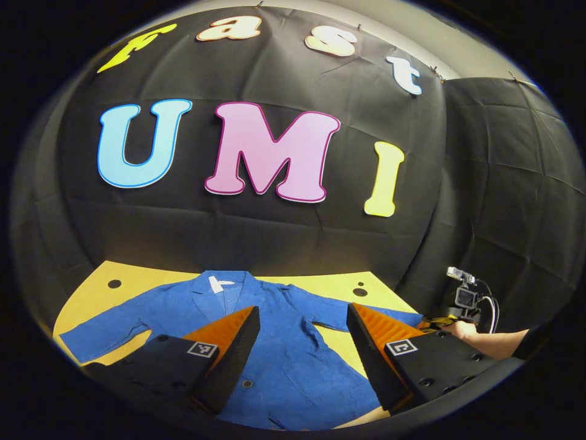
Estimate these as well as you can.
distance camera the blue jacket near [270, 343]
347 mm
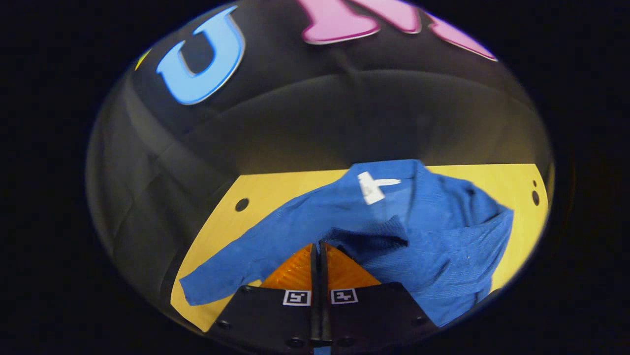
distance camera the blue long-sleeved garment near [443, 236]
178 mm
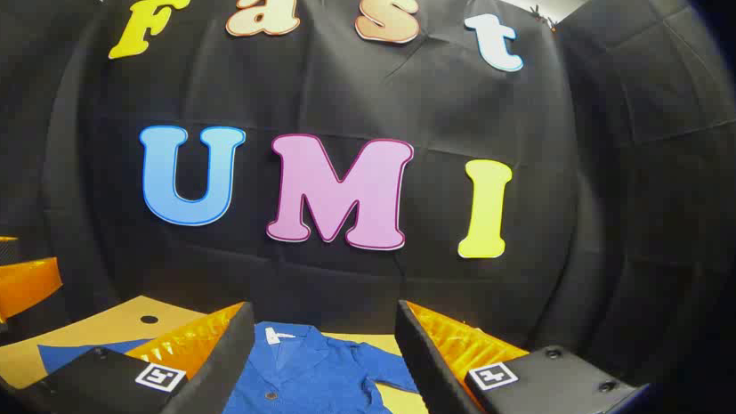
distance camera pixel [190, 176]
647 mm
